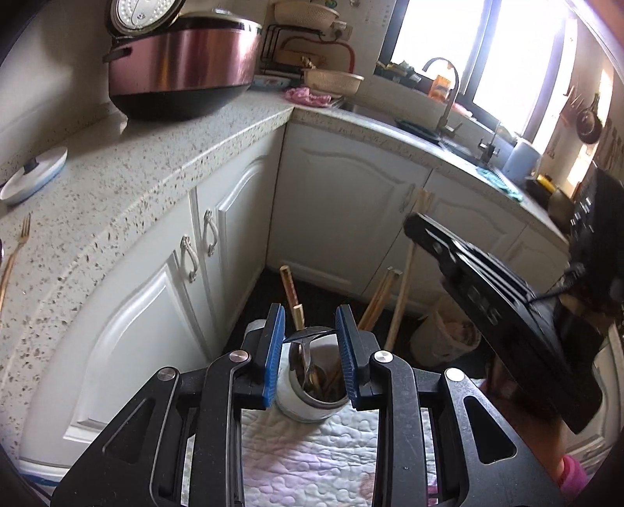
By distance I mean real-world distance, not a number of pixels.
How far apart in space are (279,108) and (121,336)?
23.29 inches

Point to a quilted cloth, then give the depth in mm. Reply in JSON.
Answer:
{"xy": [308, 460], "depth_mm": 254}

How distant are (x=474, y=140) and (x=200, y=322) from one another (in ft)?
4.36

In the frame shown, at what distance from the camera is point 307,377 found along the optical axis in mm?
247

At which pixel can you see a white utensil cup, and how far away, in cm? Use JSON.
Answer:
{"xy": [312, 402], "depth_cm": 23.0}

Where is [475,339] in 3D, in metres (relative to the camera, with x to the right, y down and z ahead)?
(0.707, 0.356, 0.797)

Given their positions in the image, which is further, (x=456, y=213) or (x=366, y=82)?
(x=366, y=82)

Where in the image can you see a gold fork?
[14,257]

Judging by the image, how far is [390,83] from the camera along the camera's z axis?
0.88 meters

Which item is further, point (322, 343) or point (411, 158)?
point (411, 158)

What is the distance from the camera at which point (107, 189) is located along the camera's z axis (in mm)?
190

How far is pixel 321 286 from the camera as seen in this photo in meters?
1.09

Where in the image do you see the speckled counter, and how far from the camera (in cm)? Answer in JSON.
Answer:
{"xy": [137, 187], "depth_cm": 20.1}

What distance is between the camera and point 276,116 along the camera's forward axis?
477 millimetres

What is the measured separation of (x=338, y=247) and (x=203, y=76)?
0.73m

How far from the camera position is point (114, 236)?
6.61 inches

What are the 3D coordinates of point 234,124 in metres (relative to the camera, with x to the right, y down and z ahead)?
(-0.134, -0.236, 0.377)

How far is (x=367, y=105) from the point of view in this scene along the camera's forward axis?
0.98 metres

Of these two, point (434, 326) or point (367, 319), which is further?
point (434, 326)

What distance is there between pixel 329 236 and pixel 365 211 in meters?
0.17

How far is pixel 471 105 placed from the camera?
0.89 metres
